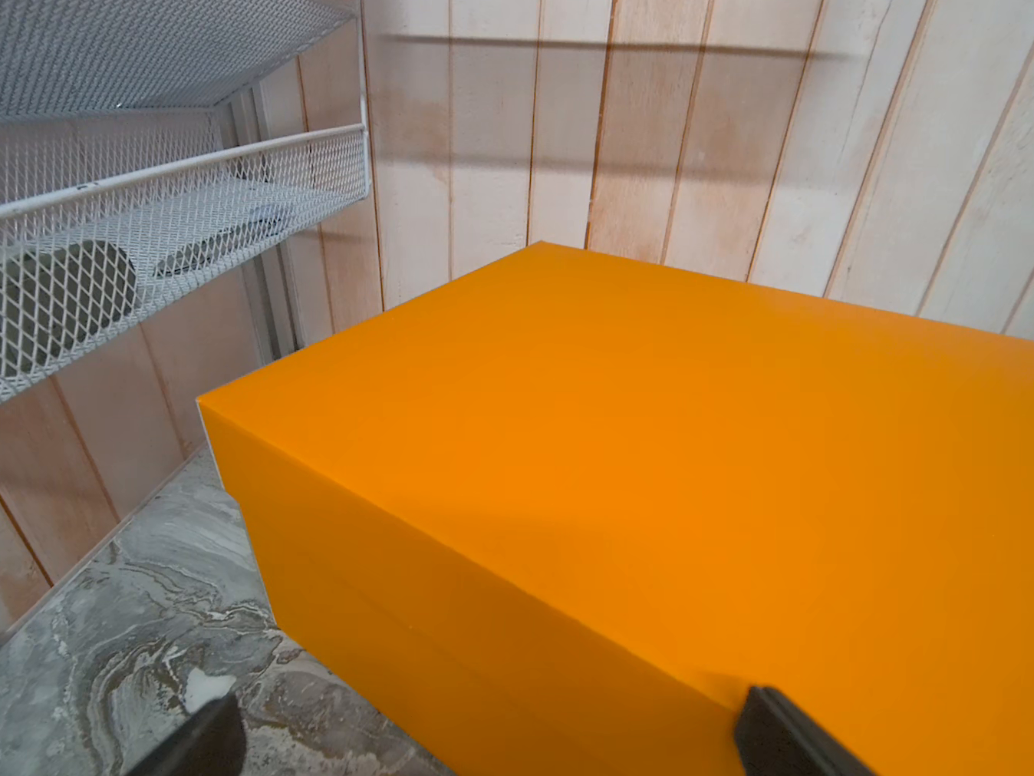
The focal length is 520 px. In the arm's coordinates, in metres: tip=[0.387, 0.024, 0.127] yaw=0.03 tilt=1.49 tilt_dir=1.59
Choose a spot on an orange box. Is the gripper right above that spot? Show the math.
Orange box: pixel (610, 489)
Going straight down, the gripper lands at: (495, 711)
Gap right in the picture ~ 0.032 m
Gap up in the picture ~ 0.056 m
Picture right, in the arm's axes = (cos(yaw), sin(yaw)) = (cos(0.03), sin(0.03)) = (1.000, 0.030)
Picture up, in the arm's axes = (-sin(yaw), cos(yaw)) = (-0.030, 1.000)
Move = gap right * picture right + gap up * picture up = 0.032 * (1.000, 0.030) + 0.056 * (-0.030, 1.000) = (0.030, 0.057) m
Goal = tip + move = (0.387, 0.024) + (0.030, 0.057) = (0.417, 0.081) m
Length of the move = sqrt(0.030**2 + 0.057**2) = 0.064 m
Lined up (within 0.02 m)? 0.064 >= 0.02, so no
